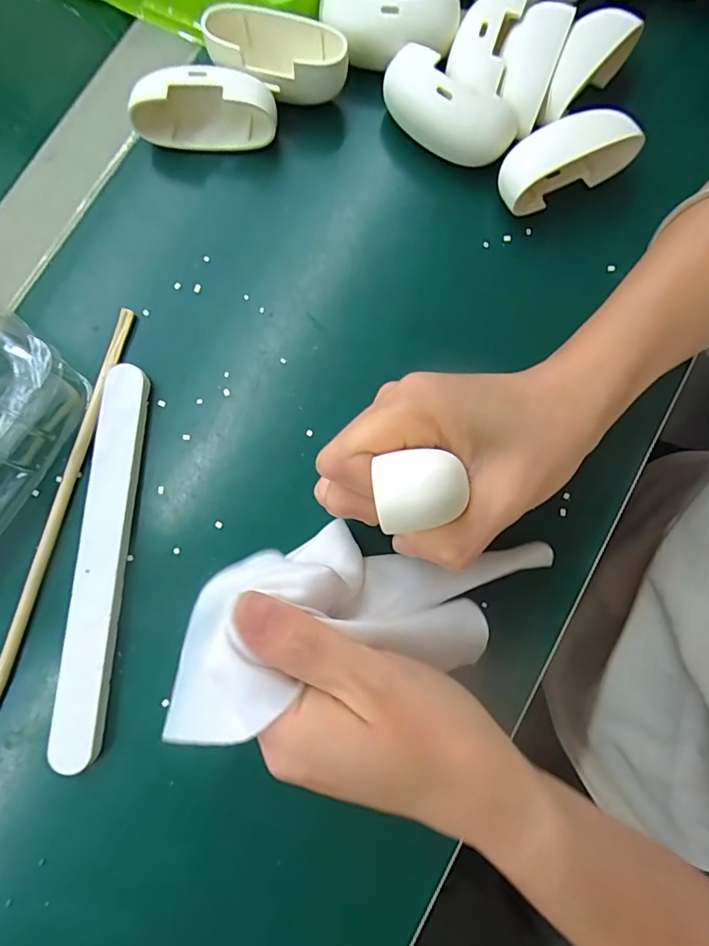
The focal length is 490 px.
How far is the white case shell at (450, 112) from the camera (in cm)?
24.0
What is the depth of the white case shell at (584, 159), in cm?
23.6
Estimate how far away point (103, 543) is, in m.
0.212
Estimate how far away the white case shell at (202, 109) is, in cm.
23.9
